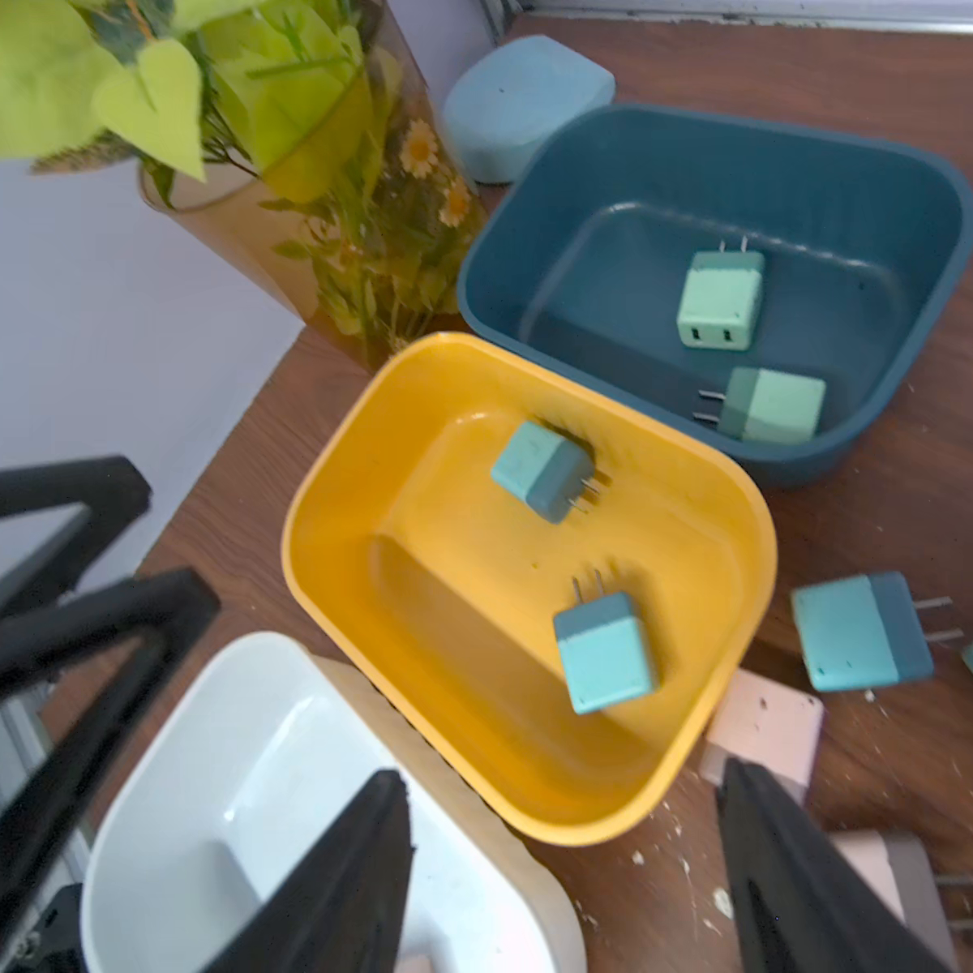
<question>In top-left-origin pixel coordinates, is the y of the teal plug located at (773,403) minus the y of the teal-blue plug located at (600,636) negative or positive?</question>
<answer>Negative</answer>
<question>Viewed in portrait after a clockwise quarter-turn, does the mint green plug located at (719,306) lie toward the top or bottom?</question>
<answer>Bottom</answer>
<question>Measured horizontally, which is nearer the right border of the photo: the teal-blue plug located at (600,636) or the teal plug located at (773,403)?</question>
<answer>The teal plug</answer>
<question>Would panning the wrist camera slightly left bring the teal plug located at (773,403) nearer the image centre?</question>
<answer>No</answer>
<question>Suppose the picture is drawn on a screen starting at its bottom row. Which shows up first, the teal-blue plug located at (600,636) or the mint green plug located at (719,306)?</question>
<answer>The teal-blue plug</answer>
